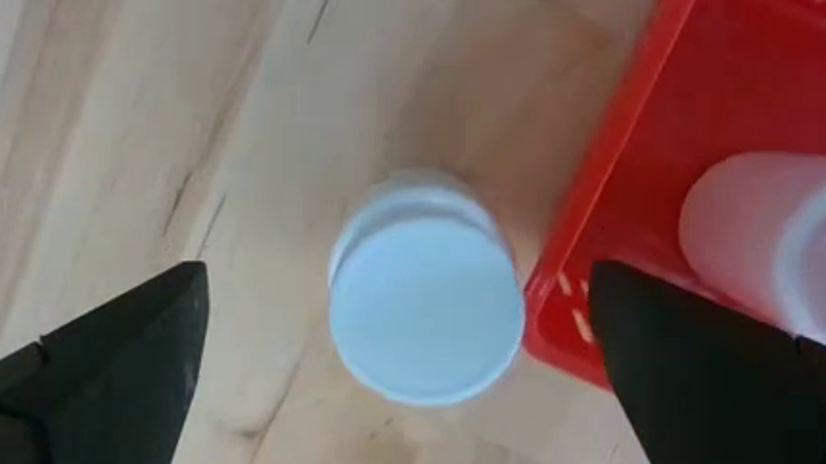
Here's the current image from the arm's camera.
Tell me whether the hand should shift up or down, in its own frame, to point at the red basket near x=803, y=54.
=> Up
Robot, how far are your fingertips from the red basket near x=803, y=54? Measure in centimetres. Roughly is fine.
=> About 13cm
